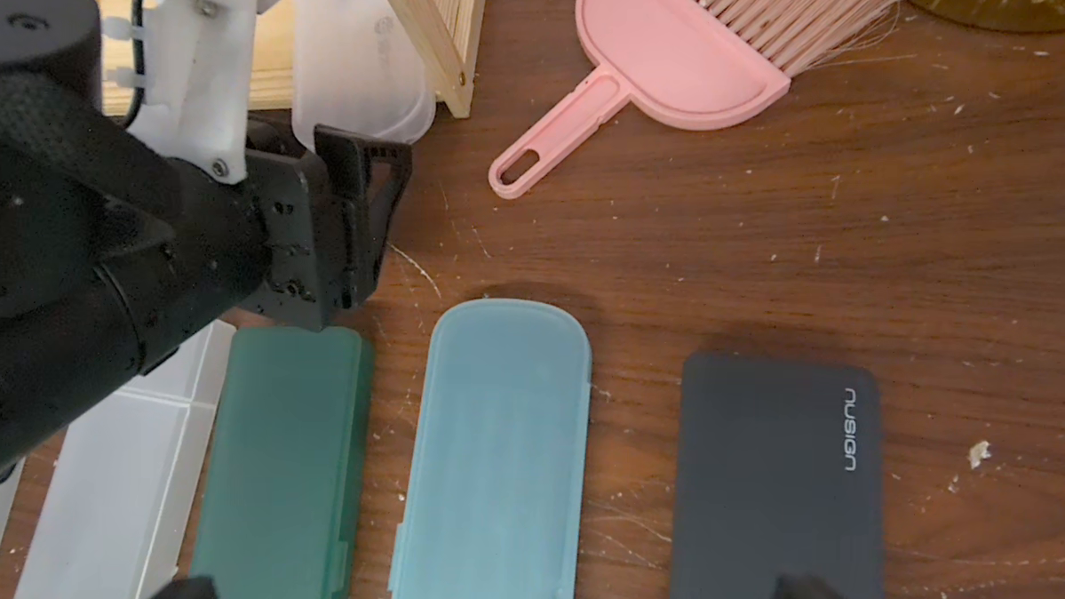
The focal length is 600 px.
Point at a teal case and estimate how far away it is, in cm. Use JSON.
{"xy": [486, 540], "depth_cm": 25.2}
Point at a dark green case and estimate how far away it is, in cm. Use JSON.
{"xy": [279, 514], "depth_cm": 27.4}
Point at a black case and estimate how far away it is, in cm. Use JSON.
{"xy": [776, 491], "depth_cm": 22.0}
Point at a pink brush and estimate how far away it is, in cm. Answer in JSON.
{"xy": [711, 7], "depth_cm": 31.0}
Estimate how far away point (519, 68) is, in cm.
33.7
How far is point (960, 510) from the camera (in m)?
0.221
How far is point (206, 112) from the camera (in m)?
0.207
